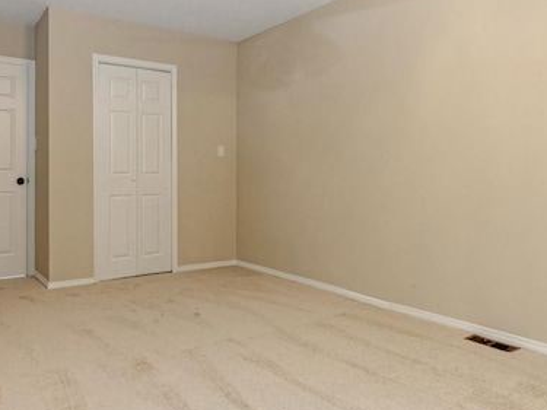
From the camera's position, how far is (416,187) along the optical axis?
3342mm

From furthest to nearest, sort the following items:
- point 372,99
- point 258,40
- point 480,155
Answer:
point 258,40, point 372,99, point 480,155

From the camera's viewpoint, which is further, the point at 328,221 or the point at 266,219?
the point at 266,219

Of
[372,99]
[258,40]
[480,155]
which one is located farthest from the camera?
[258,40]

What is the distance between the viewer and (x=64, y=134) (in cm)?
403

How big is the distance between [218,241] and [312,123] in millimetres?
1737

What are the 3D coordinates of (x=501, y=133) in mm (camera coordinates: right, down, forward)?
(1368, -438, 2862)

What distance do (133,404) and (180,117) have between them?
3252 millimetres

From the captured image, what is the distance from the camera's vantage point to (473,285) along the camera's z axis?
3065 mm

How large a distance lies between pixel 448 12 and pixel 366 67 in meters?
0.73

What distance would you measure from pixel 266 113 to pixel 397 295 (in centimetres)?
221

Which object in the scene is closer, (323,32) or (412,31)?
(412,31)

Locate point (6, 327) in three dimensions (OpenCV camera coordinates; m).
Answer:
(-1.73, 0.79, 3.00)

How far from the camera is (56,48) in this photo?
392 cm

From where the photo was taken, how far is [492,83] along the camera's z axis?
2882mm

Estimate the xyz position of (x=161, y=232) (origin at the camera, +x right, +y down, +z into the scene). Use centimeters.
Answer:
(-115, 27, 472)

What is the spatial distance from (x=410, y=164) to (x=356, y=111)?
66 centimetres

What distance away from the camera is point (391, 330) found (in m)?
3.09

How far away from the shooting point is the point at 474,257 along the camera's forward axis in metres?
3.05

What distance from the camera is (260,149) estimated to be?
15.7ft

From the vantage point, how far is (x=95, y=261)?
4.27 meters

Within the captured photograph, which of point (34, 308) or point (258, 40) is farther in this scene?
point (258, 40)

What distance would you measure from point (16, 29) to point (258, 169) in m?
2.72
